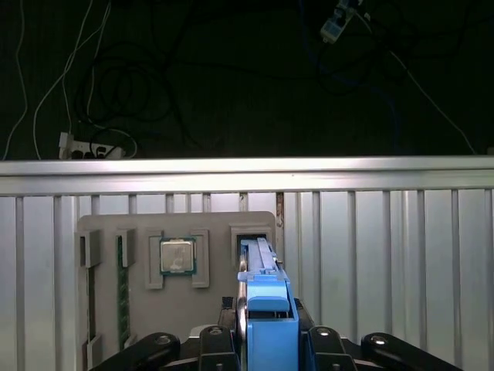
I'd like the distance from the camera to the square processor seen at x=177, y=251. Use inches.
12.1 inches
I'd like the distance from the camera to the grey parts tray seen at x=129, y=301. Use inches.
12.5 inches
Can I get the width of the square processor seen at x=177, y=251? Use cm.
3.4 centimeters
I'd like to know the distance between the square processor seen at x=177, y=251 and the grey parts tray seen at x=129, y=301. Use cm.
7.7 centimeters
